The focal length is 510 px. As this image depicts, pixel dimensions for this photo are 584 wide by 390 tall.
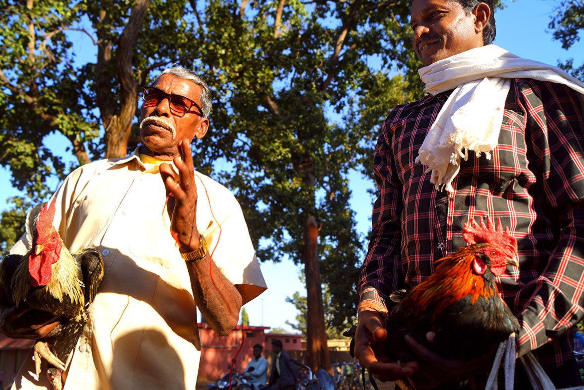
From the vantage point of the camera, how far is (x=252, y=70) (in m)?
12.8

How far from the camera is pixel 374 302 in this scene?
1.94m

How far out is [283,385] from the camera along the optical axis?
12.8m

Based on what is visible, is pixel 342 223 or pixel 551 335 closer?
pixel 551 335

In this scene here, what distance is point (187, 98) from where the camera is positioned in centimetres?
269

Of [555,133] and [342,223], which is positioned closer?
[555,133]

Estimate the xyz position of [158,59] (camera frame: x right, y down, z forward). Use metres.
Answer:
(-3.60, -3.65, 13.64)

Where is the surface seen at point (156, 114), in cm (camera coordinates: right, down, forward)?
(-71, -42, 265)

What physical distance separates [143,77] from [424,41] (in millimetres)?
11591

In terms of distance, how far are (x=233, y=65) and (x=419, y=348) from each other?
11.6 metres

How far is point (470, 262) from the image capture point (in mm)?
1667

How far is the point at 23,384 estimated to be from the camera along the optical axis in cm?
222

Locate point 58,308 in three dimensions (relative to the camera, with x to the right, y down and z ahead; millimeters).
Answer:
(-957, 466, 2090)

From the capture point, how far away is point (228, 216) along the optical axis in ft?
8.44

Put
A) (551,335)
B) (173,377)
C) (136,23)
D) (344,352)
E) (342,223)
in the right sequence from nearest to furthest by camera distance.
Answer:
(551,335)
(173,377)
(136,23)
(342,223)
(344,352)

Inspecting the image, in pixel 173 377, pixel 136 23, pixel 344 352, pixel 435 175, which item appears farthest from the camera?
pixel 344 352

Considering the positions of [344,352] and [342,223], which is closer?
[342,223]

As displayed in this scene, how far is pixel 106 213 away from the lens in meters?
2.41

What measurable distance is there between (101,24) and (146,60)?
1.74 metres

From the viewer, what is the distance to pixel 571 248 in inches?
62.8

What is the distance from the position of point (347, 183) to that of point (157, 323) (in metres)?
21.9

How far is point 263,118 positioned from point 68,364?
1120 cm

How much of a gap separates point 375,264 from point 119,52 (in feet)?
32.3
